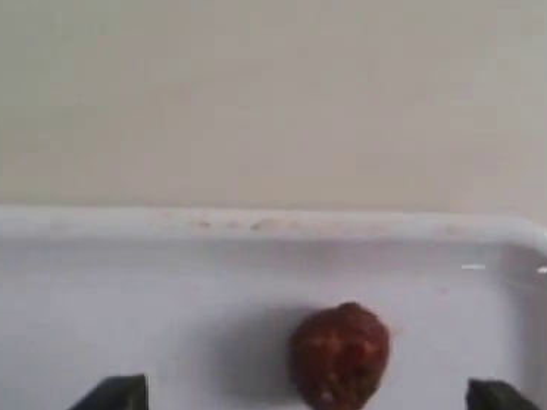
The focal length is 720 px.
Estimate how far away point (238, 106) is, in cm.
17.4
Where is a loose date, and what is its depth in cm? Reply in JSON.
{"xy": [341, 359], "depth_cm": 16.3}
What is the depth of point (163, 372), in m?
0.17
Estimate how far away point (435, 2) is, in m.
0.19
